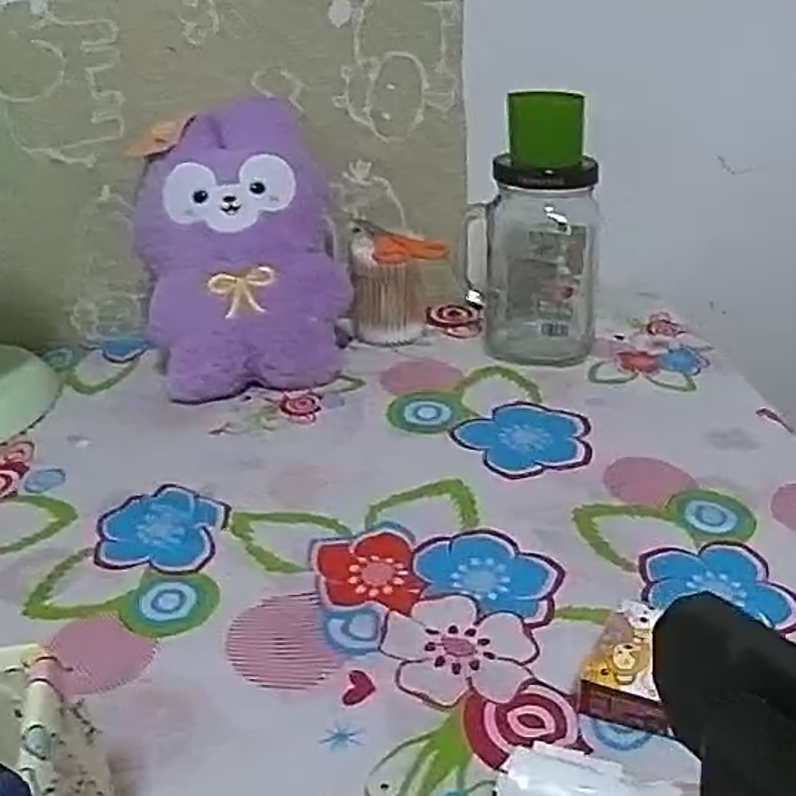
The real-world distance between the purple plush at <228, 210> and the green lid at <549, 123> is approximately 222 mm.
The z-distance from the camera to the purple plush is 587 mm.
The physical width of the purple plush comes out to 127 mm.
